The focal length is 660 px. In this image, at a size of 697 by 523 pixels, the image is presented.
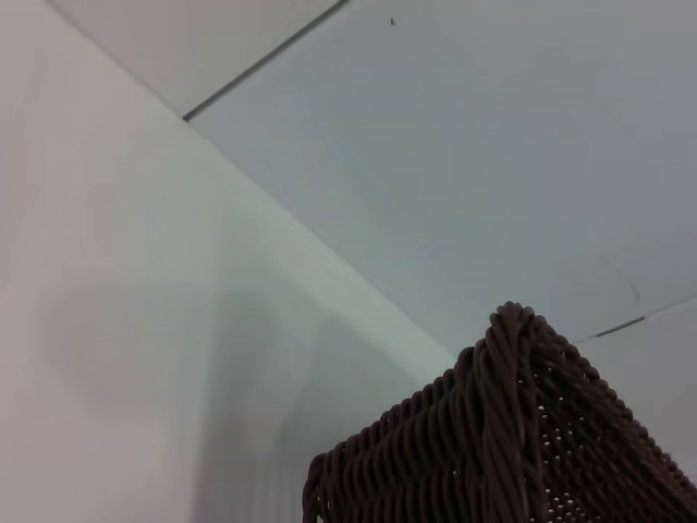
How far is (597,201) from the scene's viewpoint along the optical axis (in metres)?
0.463

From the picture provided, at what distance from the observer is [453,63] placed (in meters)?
0.382

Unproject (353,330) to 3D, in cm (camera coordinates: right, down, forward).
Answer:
(0.9, 4.7, 47.2)

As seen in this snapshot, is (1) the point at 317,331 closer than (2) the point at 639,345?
Yes

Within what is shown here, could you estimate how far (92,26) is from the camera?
14.63 inches

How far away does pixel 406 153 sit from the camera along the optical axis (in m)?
0.429

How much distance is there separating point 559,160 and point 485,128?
0.193 ft

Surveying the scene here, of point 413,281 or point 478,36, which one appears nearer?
point 478,36

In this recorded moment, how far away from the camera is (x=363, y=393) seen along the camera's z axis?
17.38 inches

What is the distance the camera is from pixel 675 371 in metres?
0.648

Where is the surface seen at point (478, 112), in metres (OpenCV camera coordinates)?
(0.084, -0.093, 0.407)

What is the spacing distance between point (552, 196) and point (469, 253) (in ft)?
0.245

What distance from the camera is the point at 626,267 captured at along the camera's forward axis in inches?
20.32

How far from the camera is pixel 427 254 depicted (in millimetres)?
501

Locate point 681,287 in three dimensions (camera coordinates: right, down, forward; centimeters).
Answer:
(27.1, 1.8, 53.5)

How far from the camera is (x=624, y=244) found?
1.630ft

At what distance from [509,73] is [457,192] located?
0.306 ft

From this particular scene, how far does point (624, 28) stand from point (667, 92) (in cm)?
5.6

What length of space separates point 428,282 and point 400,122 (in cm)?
15.7

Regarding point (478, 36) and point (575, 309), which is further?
point (575, 309)

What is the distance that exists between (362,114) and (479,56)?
0.077m
